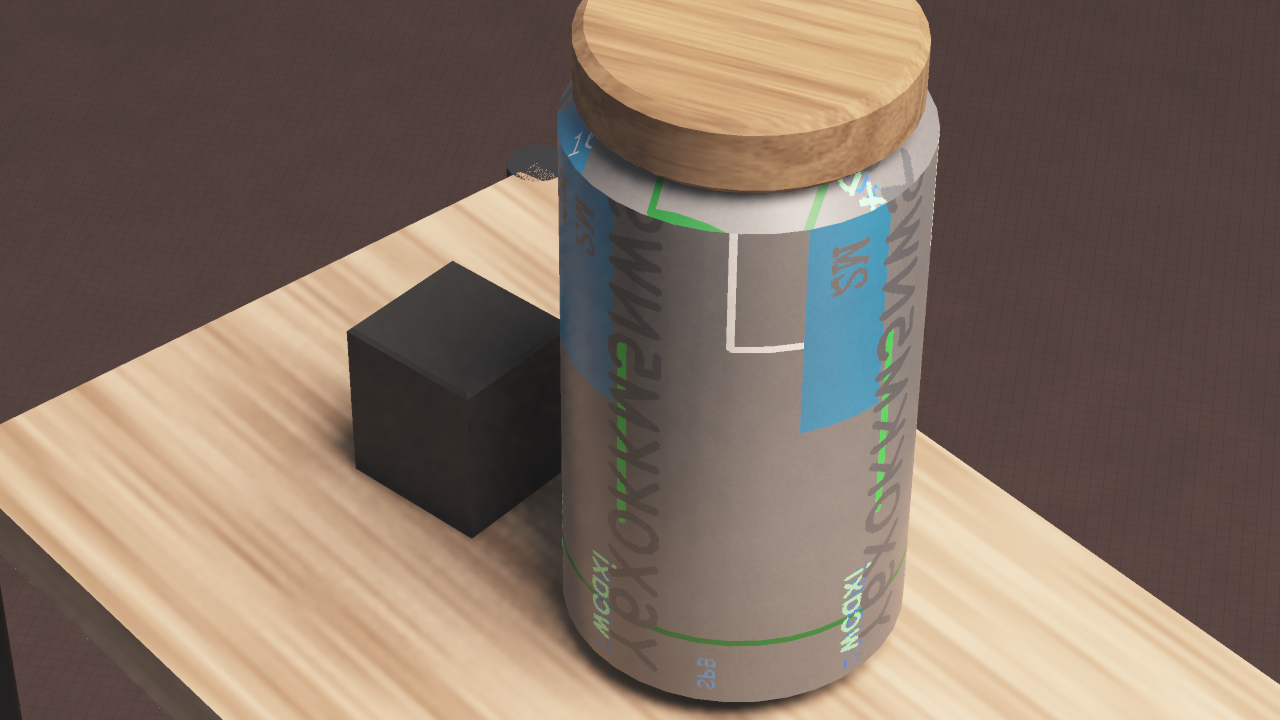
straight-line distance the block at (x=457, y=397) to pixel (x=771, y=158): 0.119 metres
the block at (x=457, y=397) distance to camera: 0.624 metres
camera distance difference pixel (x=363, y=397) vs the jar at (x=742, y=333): 0.099 metres
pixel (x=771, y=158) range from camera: 0.527 metres
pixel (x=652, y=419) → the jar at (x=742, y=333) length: 0.028 metres
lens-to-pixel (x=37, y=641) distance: 2.285 metres
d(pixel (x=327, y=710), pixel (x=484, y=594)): 0.043 metres
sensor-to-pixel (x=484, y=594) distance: 0.634 metres
